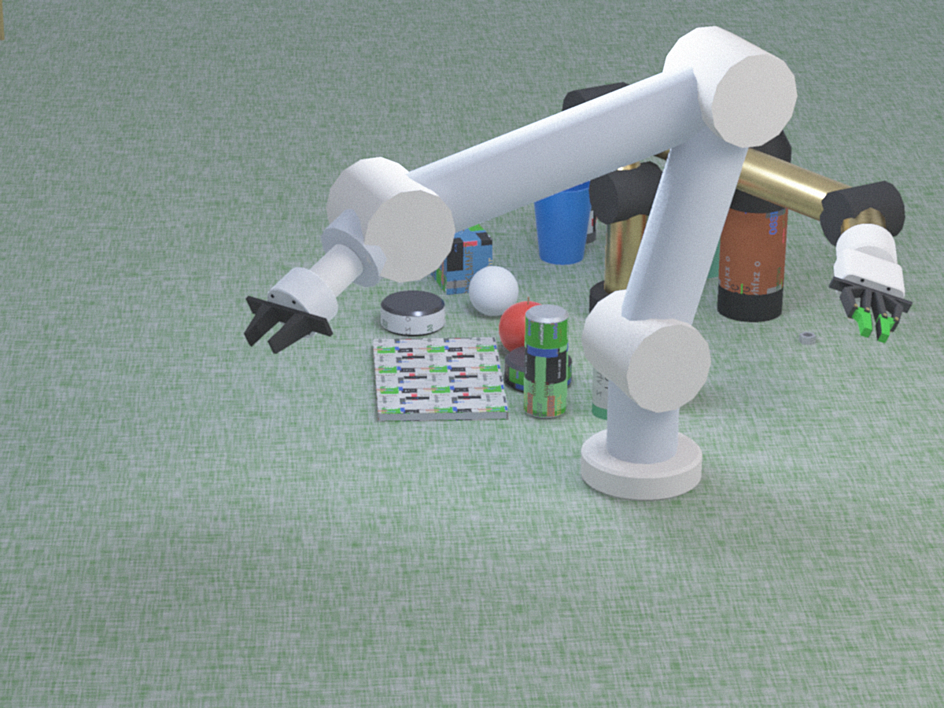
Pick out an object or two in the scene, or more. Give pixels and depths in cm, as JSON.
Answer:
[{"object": "ball", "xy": [493, 290], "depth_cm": 351.9}, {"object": "book", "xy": [439, 380], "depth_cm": 333.2}]

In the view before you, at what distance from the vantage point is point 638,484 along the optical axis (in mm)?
3037

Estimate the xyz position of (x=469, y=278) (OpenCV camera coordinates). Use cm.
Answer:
(-0.4, -10.3, 362.6)

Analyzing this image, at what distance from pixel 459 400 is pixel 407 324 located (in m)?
0.238

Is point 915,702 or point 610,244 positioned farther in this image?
point 610,244

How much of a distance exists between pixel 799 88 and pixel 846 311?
144.6 cm

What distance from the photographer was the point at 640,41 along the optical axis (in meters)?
4.756

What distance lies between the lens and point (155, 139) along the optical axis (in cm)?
422.5

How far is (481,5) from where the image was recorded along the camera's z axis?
16.288ft

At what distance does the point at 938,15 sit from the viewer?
493.0cm

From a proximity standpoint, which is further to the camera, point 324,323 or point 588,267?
point 588,267

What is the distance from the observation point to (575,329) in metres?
3.520

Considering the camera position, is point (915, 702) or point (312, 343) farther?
point (312, 343)

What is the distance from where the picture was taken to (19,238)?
3811 millimetres

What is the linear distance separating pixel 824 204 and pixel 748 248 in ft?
0.756

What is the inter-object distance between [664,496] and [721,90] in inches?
18.93

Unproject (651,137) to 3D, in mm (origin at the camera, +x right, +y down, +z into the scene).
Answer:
(198, -239, 2925)

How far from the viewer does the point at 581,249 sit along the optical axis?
12.271 feet
